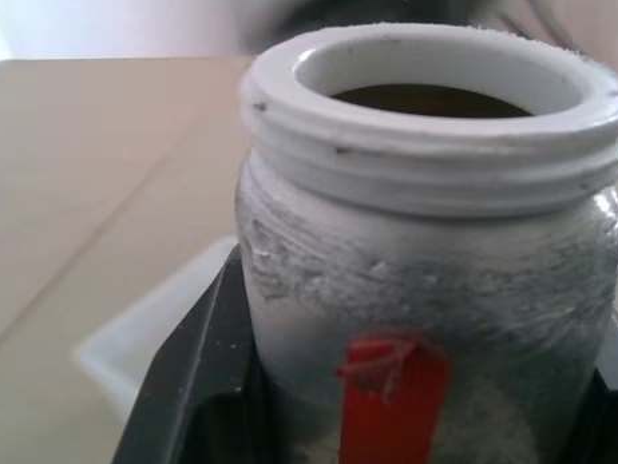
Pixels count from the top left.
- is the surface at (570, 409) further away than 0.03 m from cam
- Yes.
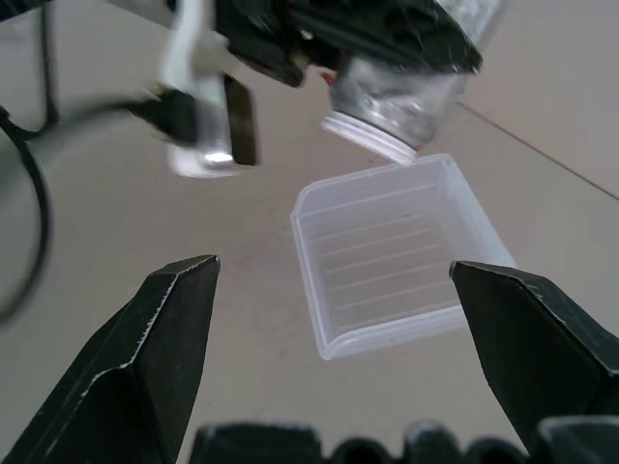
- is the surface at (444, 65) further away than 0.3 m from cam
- No.
